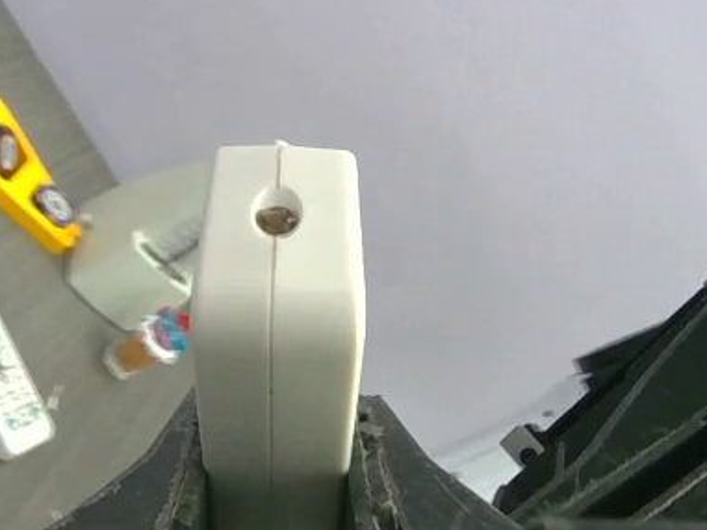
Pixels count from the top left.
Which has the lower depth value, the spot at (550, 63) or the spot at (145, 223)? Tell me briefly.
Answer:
Should be the spot at (145, 223).
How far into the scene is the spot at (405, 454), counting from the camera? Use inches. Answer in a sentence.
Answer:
It's roughly 4.1 in from the lens.
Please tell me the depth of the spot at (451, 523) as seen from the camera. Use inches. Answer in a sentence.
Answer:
The camera is 3.2 in from the spot at (451, 523).
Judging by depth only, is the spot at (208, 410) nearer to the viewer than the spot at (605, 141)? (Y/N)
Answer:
Y.
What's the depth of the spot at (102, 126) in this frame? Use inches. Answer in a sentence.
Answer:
It's about 31.8 in away.
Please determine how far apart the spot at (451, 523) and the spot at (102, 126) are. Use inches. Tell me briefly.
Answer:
Around 31.2 in.
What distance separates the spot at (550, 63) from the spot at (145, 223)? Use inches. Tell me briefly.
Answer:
Looks like 16.0 in.
